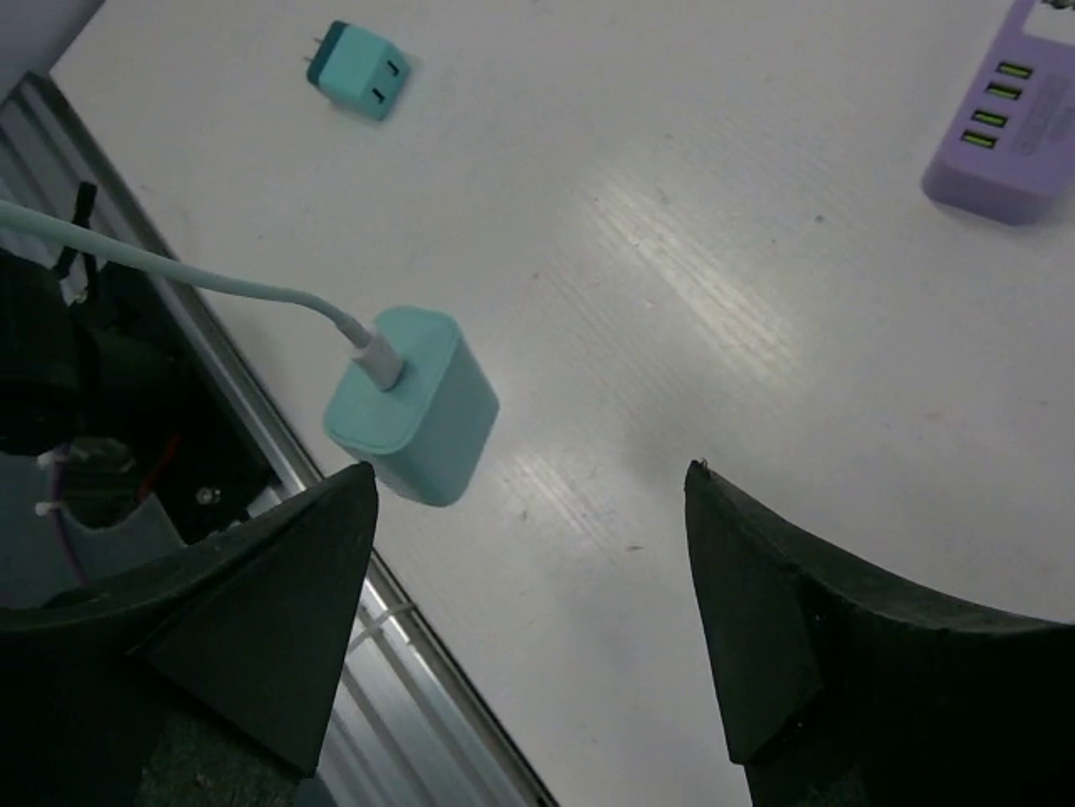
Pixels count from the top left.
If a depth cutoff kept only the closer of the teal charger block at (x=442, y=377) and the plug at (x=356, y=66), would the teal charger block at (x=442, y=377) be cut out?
no
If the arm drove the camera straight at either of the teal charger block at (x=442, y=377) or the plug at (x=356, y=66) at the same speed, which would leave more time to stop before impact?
the plug
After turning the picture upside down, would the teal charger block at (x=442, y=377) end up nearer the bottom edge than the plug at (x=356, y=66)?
no
